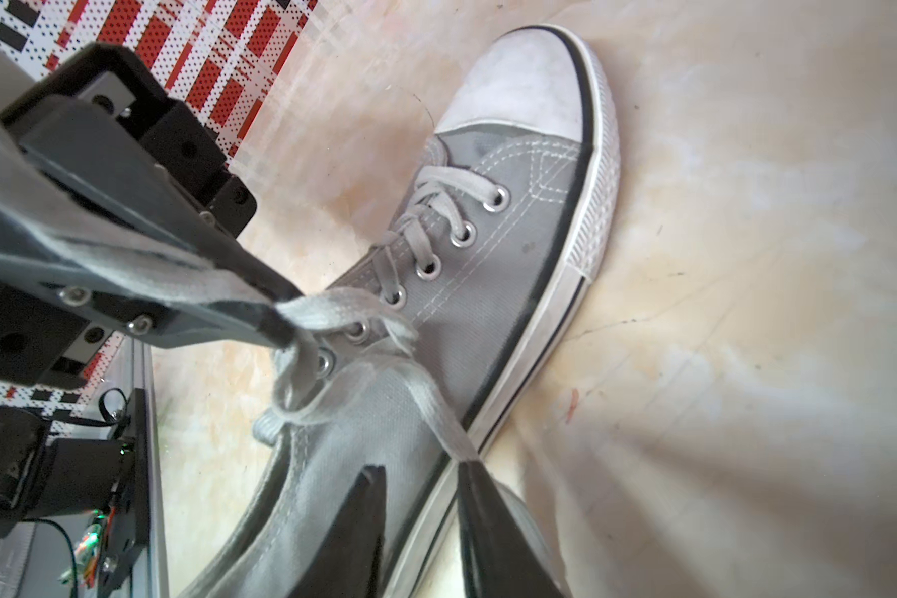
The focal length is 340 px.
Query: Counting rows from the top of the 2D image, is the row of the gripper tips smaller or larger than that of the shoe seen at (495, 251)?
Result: Larger.
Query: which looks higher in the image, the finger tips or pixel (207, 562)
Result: The finger tips.
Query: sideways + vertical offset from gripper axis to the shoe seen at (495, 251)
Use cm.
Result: Right by 2.6cm; up by 4.9cm.
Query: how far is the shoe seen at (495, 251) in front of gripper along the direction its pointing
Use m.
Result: Roughly 0.049m.
